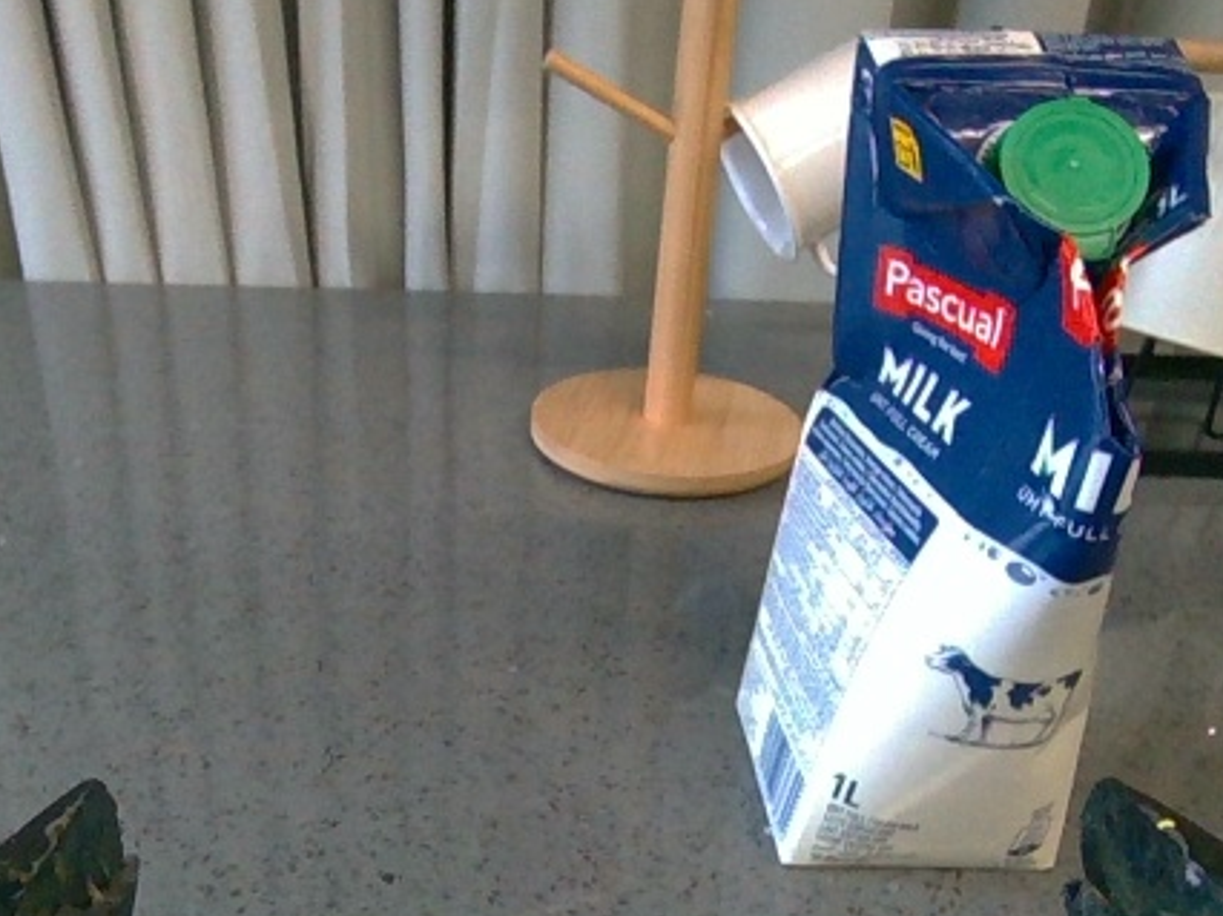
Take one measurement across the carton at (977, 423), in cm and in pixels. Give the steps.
True size ≈ 19.8 cm
Edges: (896, 862), (1050, 38)
Size in the image = √((1050 - 896)² + (862 - 38)²) = 838 px
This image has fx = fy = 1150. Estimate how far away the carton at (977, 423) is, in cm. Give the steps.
Distance = focal length · true size / size in the image = 1150 · 19.8 / 838 = 27.2 cm
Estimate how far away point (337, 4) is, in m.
0.645
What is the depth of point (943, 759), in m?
0.266
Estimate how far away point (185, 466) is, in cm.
50.8
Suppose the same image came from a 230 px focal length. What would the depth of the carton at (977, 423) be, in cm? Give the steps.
Distance = focal length · true size / size in the image = 230 · 19.8 / 838 = 5.4 cm
